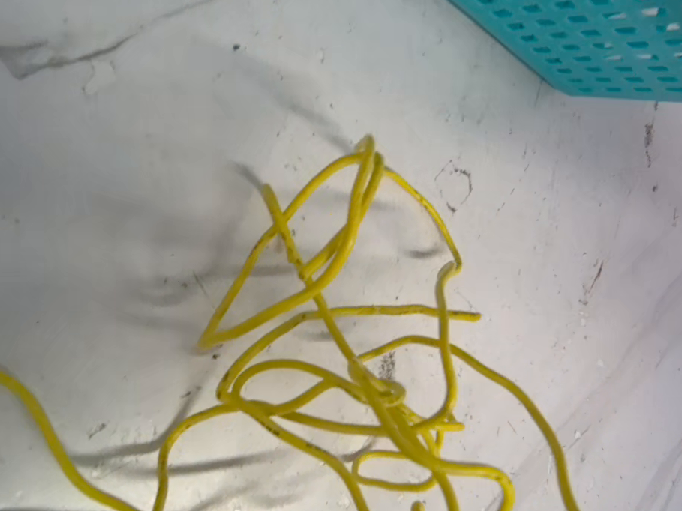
Need to know the nearer one: the point at <289, 140> or the point at <10, 252>. Format: JSON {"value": "point at <10, 252>"}
Work out which of the point at <659, 309> and the point at <274, 31> is closer to the camera. Format: JSON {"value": "point at <274, 31>"}
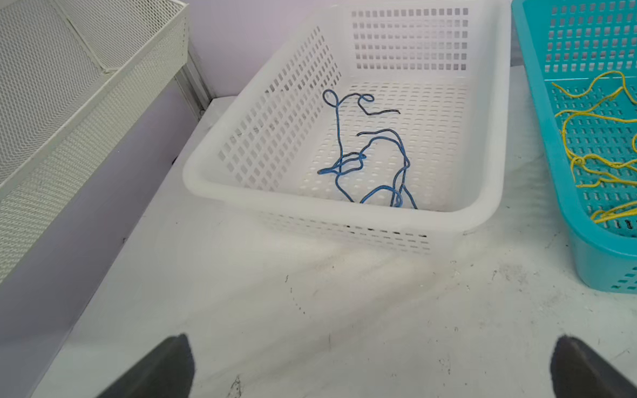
Need to know the nearer one: the point at <25, 350> or the point at <18, 42>. Format: JSON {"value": "point at <18, 42>"}
Work out which of the point at <317, 60> and the point at <439, 148> is closer to the camera. Format: JSON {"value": "point at <439, 148>"}
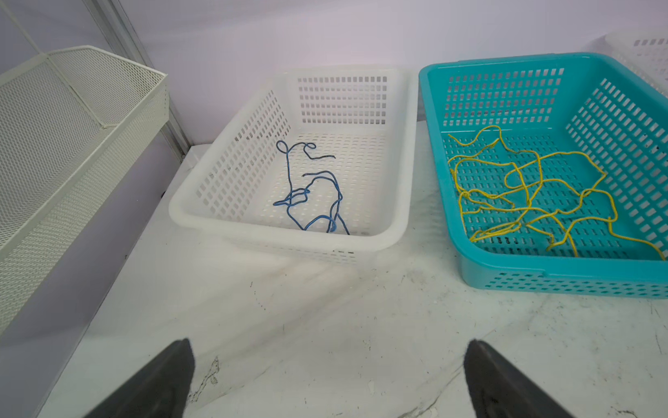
Need to know the nearer one: the point at <558, 397> or the point at <181, 251>. Format: JSON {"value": "point at <558, 397>"}
Work out which of the point at <73, 116> and the point at <532, 70> is closer to the camera. Format: JSON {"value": "point at <73, 116>"}
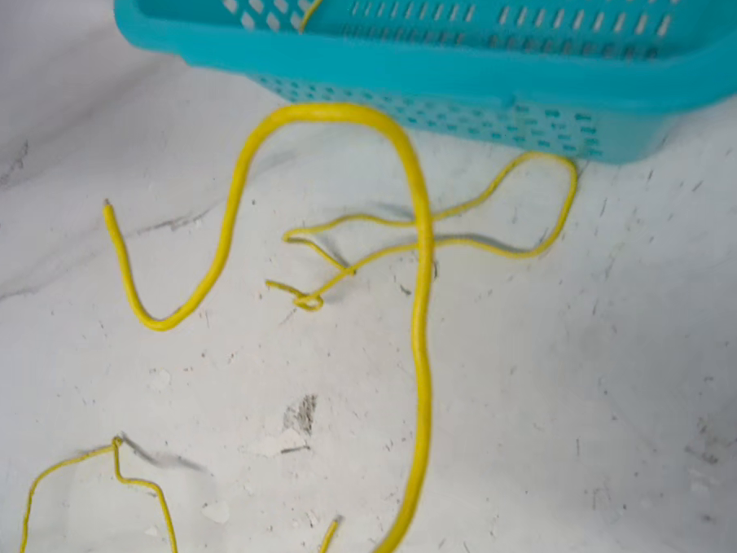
Work out which of the point at <178, 523> and the point at <48, 296> is closer to the camera. Format: JSON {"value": "point at <178, 523>"}
